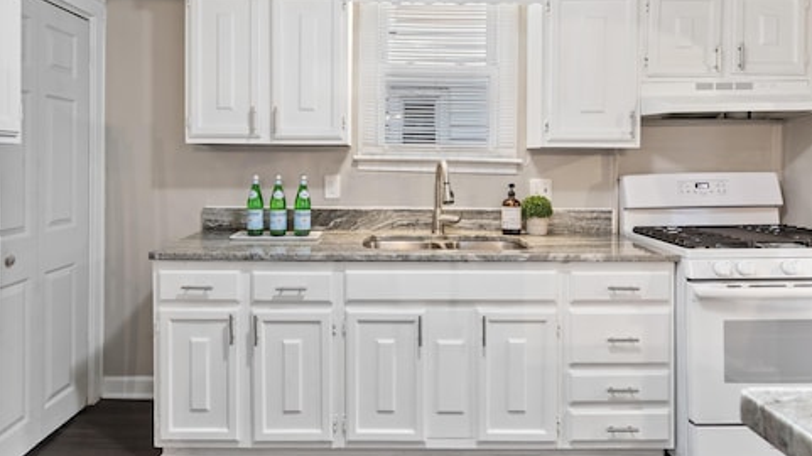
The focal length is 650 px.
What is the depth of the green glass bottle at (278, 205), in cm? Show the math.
Edges: (278, 174), (278, 235)
Real size ≈ 29.2 cm
Size in the image = 235 - 174 = 61 px
Depth = focal length · real size / size in the image = 650 · 29.2 / 61 = 311.1 cm
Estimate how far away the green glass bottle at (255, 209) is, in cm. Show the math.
Edges: (254, 175), (254, 236)
Real size ≈ 29.1 cm
Size in the image = 236 - 175 = 61 px
Depth = focal length · real size / size in the image = 650 · 29.1 / 61 = 310.1 cm
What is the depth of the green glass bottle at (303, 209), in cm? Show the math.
Edges: (303, 175), (302, 236)
Real size ≈ 29.2 cm
Size in the image = √((303 - 302)² + (236 - 175)²) = 61 px
Depth = focal length · real size / size in the image = 650 · 29.2 / 61 = 311.1 cm
